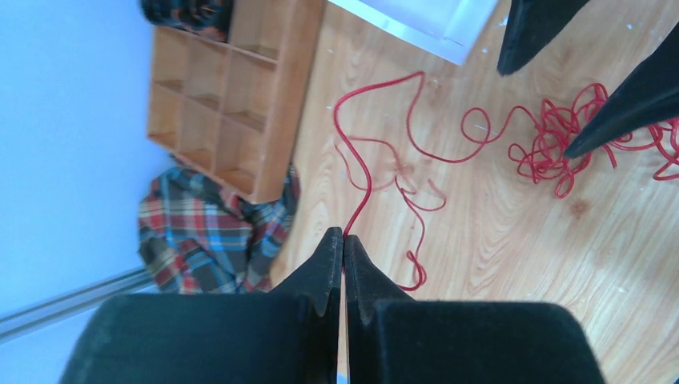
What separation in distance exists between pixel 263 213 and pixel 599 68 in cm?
40.8

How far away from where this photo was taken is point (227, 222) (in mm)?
494

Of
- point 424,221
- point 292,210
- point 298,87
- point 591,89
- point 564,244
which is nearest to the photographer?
point 591,89

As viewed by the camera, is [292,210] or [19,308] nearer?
[292,210]

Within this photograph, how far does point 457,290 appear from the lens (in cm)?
37.2

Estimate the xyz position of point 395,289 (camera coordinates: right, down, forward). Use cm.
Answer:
(1.2, 2.3, 8.6)

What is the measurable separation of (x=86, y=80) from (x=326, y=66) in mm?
335

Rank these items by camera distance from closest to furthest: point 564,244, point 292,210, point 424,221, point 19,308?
point 564,244 → point 424,221 → point 292,210 → point 19,308

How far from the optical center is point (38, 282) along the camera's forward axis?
20.13 inches

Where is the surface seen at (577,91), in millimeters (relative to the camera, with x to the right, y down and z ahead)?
(189, -85, 279)

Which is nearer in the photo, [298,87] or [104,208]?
[298,87]

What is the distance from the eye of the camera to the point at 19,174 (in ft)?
1.463

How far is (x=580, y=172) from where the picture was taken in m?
0.289

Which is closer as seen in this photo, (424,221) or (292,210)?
(424,221)

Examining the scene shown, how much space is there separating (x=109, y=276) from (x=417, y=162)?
571 millimetres

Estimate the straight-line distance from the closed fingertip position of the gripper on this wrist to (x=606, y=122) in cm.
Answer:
11.4

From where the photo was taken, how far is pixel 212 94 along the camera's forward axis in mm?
509

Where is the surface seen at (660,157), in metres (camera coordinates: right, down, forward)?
(0.238, -0.029, 0.259)

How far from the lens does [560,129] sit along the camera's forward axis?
29.1 centimetres

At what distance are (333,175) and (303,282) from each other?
351 millimetres

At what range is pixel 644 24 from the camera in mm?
250

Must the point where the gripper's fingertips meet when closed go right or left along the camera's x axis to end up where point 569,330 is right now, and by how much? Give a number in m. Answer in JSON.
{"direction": "right", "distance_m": 0.022}

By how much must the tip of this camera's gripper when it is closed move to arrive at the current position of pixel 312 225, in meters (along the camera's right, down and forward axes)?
(-0.044, 0.022, 0.323)

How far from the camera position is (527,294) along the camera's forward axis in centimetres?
33.2

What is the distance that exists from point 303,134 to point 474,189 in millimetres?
224

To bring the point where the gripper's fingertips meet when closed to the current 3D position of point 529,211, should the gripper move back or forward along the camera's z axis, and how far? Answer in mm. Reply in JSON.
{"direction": "forward", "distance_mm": 168}

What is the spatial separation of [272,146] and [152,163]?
0.296 metres
